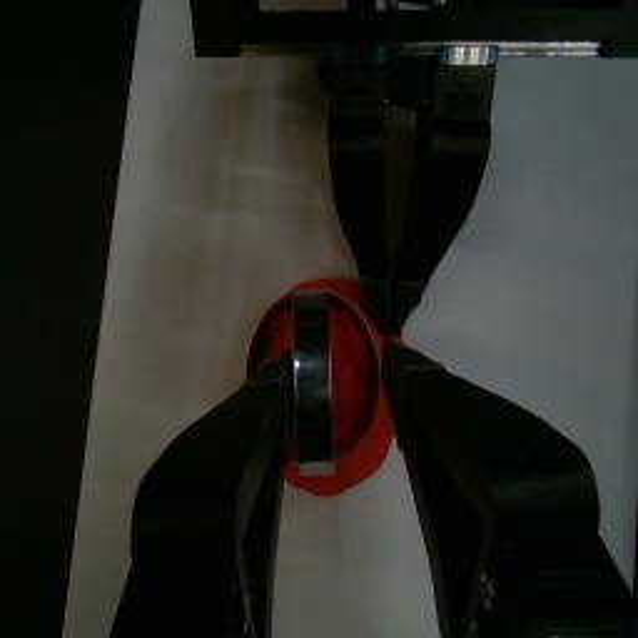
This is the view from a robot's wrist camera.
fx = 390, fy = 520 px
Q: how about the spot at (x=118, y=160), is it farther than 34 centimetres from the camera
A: no
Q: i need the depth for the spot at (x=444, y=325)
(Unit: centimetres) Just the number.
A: 20.6
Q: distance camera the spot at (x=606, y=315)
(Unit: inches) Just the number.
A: 8.2
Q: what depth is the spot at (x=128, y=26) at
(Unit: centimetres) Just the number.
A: 20.8
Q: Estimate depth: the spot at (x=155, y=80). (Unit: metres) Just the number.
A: 0.208
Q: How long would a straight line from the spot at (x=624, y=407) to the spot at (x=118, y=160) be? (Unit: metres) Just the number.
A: 0.286
